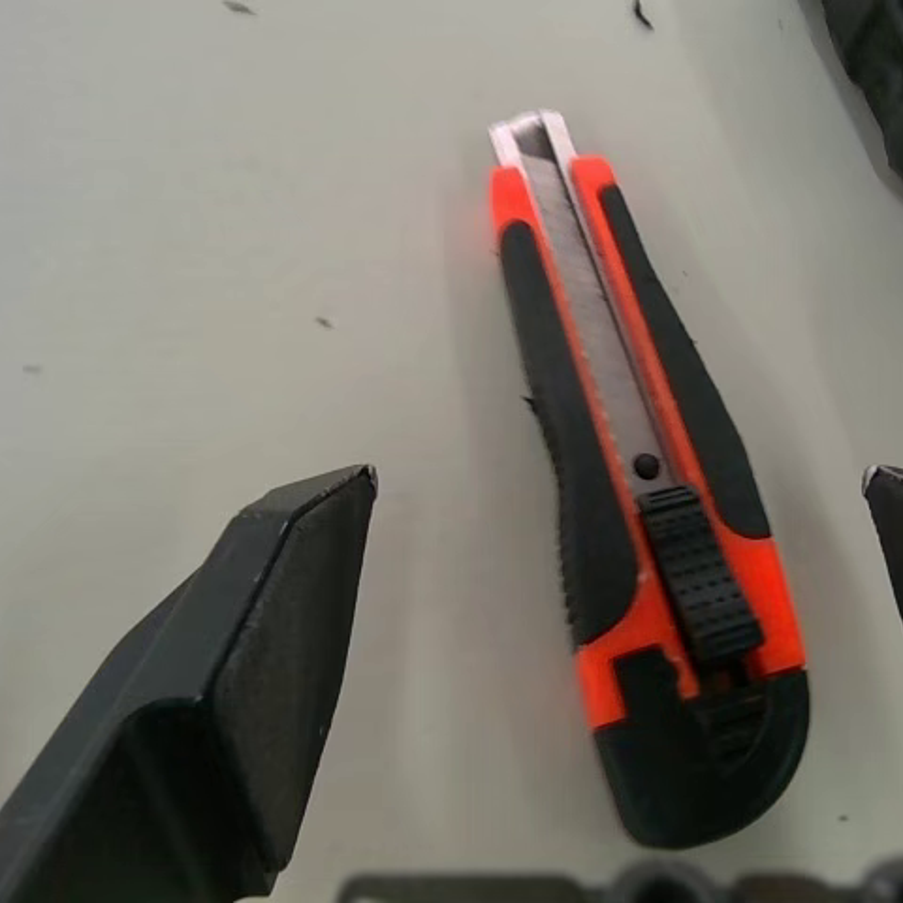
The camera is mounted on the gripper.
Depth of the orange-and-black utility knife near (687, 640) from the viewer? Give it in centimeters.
11.9
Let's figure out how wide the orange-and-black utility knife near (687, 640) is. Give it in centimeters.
3.4
